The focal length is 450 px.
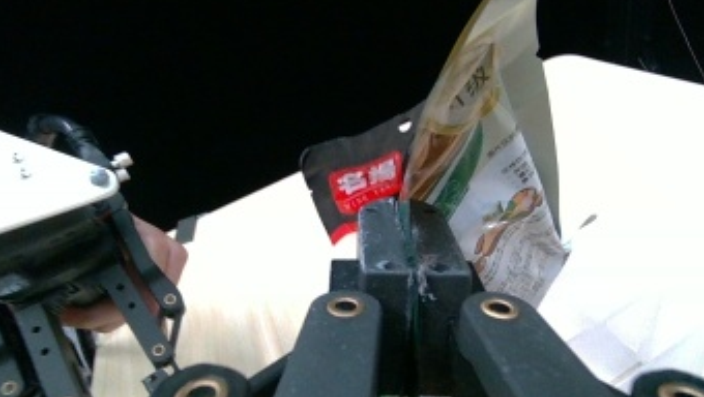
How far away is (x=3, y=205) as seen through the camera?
16.0 cm

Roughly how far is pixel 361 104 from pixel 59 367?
0.93 metres

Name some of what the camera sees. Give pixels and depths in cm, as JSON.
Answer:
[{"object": "red packet", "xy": [359, 187], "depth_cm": 24.9}]

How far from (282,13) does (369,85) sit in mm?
253

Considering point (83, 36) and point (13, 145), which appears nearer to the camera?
point (13, 145)

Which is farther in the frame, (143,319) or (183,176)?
(183,176)

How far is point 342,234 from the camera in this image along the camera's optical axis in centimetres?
26.1

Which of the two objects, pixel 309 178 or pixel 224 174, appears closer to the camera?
pixel 309 178

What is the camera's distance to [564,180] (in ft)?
1.24

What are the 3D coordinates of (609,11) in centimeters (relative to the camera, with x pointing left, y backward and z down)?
(-73.8, -128.2, -53.7)

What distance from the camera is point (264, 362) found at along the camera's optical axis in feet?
1.02

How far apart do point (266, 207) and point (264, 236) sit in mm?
50

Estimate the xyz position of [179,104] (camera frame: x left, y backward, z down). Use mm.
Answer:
(348, -906, -190)

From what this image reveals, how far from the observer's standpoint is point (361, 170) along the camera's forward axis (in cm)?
24.2

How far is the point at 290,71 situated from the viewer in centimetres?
96.1

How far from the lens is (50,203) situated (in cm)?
16.7

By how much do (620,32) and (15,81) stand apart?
4.904 feet

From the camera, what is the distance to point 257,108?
97.1 cm
